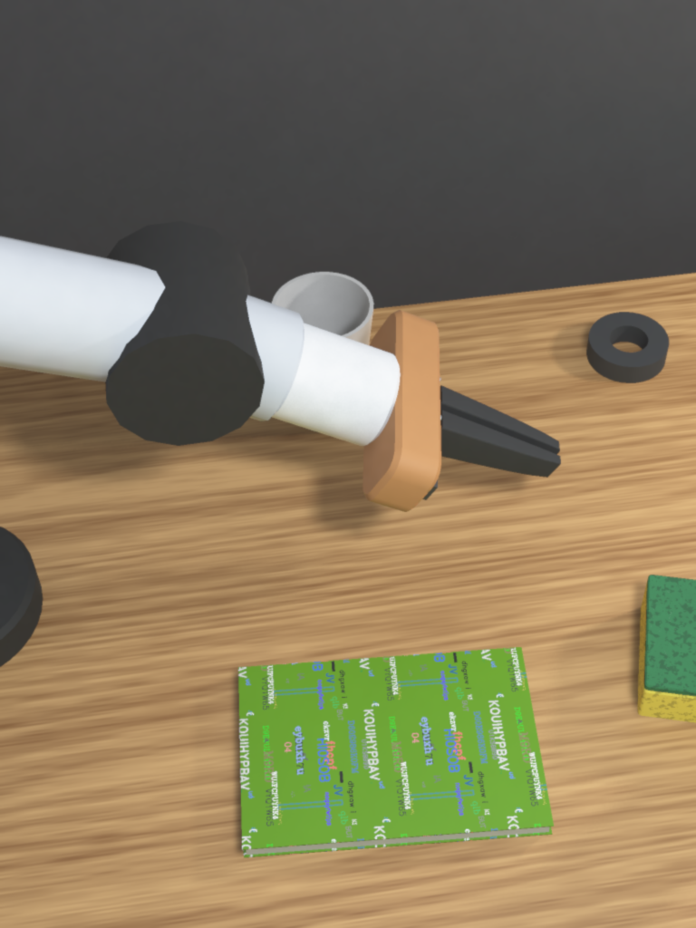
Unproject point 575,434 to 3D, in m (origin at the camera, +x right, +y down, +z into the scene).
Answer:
(0.182, -0.024, 1.093)

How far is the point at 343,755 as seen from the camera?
35.29 inches

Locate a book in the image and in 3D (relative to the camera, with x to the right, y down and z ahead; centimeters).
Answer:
(389, 753), at (2.7, 19.0, 89.7)

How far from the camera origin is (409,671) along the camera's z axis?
938mm

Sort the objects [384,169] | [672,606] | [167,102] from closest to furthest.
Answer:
1. [672,606]
2. [167,102]
3. [384,169]

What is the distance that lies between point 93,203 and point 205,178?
0.369ft

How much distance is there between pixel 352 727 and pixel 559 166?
70.5 centimetres

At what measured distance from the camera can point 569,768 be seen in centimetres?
90.0

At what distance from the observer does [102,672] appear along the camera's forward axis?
0.957 metres

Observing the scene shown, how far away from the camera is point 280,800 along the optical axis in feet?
2.875

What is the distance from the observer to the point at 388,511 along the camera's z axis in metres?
1.046

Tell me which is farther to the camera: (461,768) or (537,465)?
(537,465)

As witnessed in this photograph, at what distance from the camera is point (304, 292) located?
1.062 metres

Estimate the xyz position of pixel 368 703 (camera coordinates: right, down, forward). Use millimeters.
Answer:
(14, 162, 921)

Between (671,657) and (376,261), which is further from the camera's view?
(376,261)

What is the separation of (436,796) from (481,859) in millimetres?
48

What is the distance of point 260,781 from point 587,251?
0.800 metres

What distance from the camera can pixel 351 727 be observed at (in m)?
0.910
